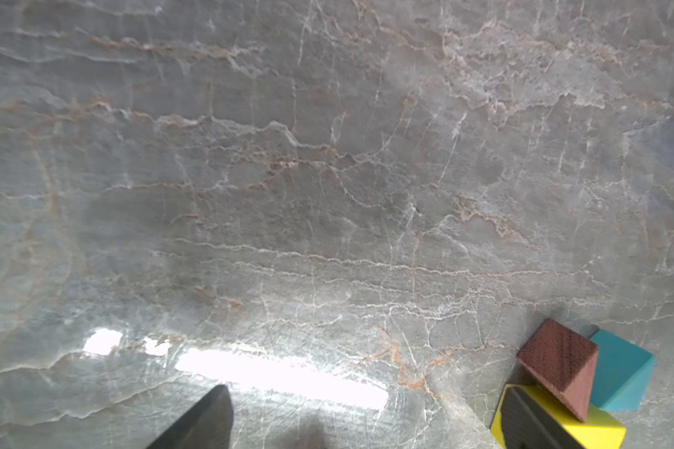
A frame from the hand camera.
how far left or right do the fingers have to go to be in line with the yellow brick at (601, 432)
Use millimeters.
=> That's 122mm right.
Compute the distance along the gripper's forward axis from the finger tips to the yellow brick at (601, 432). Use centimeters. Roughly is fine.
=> 3cm from the fingertips.
